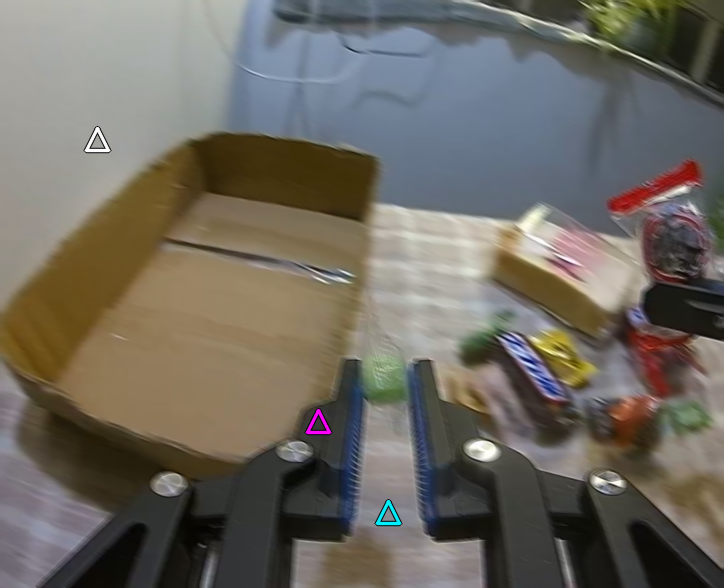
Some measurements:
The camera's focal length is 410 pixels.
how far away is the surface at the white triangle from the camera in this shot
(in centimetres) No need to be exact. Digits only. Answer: 28
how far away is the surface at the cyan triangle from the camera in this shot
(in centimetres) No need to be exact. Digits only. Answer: 18
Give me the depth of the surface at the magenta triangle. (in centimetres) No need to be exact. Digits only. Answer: 9
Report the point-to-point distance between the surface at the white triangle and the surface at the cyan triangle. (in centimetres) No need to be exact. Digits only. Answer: 35
